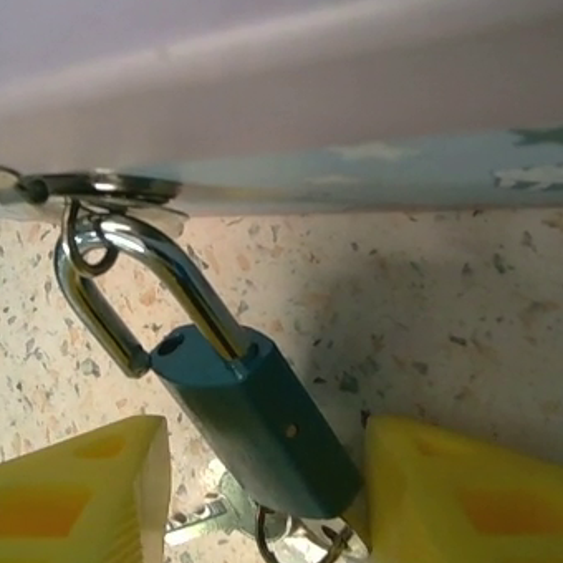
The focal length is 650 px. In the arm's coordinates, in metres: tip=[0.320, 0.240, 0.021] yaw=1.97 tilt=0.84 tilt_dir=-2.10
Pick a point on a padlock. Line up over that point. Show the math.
Padlock: at (237, 403)
Where the gripper would land: (267, 447)
Offset right in the picture ≈ 0.005 m (as if seen from straight overhead; perspective puts the point's pixel left of the landing spot)
Offset up in the picture ≈ 0.008 m
Picture right, in the arm's axes = (cos(yaw), sin(yaw)) = (cos(1.97), sin(1.97)) = (-0.389, 0.921)
Picture up, in the arm's axes = (-sin(yaw), cos(yaw)) = (-0.921, -0.389)
Move = offset right × picture right + offset up × picture up = 0.005 × (-0.389, 0.921) + 0.008 × (-0.921, -0.389) = (-0.009, 0.001) m
Target = tip + move = (0.320, 0.240) + (-0.009, 0.001) = (0.311, 0.241) m
Distance to move = √((-0.009)² + 0.001²) = 0.009 m
Lined up before moving (within 0.02 m)? 0.009 < 0.02, so yes
